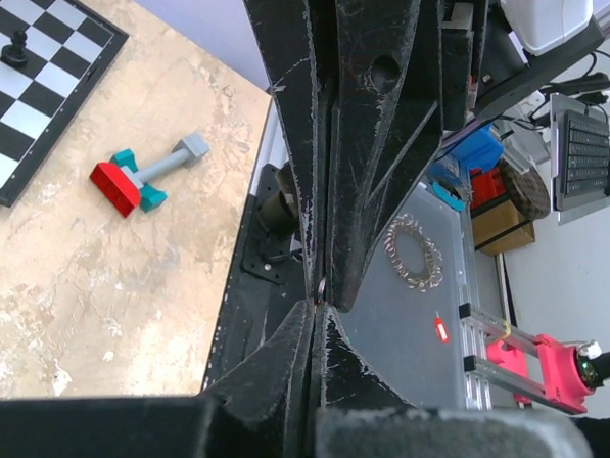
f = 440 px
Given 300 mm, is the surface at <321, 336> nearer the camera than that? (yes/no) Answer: Yes.
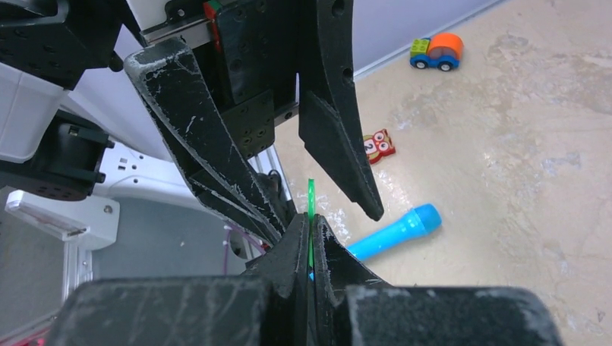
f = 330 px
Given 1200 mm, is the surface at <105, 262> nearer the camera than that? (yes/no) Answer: Yes.
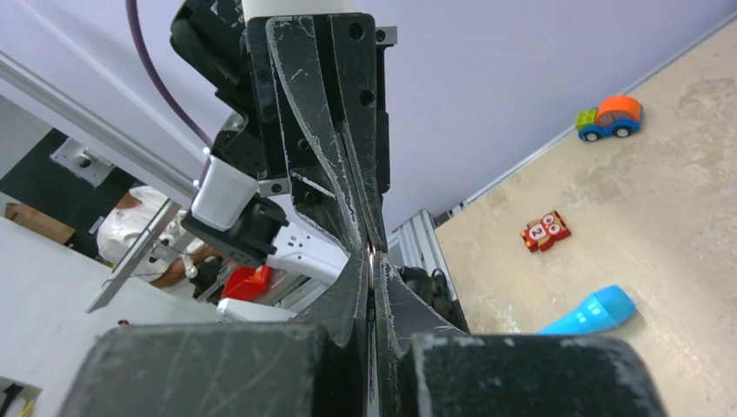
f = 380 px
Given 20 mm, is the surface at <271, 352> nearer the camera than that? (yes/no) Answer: No.
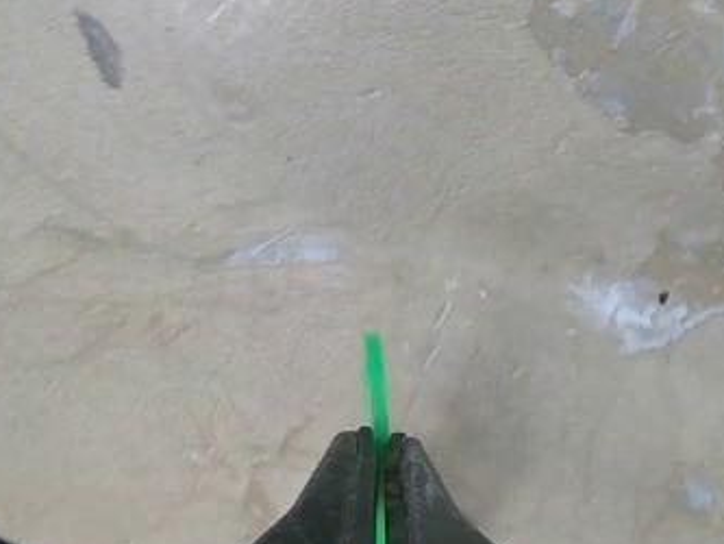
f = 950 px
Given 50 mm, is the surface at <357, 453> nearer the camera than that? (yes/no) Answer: No.
